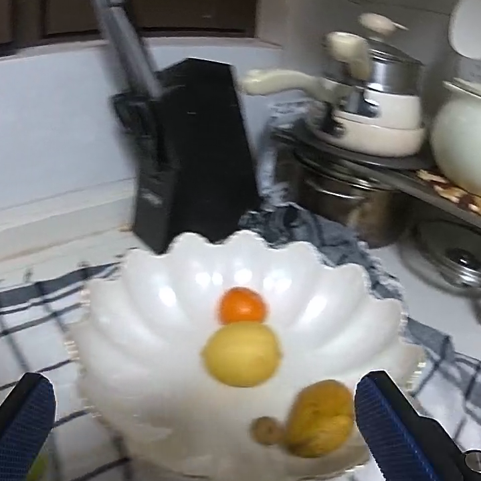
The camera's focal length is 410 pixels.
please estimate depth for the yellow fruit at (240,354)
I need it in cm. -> roughly 31.9 centimeters
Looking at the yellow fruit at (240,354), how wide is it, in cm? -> roughly 6.5 centimeters
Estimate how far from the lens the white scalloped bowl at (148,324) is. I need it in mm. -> roughly 387 millimeters
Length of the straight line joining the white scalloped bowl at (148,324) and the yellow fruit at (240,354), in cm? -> roughly 10.7 centimeters
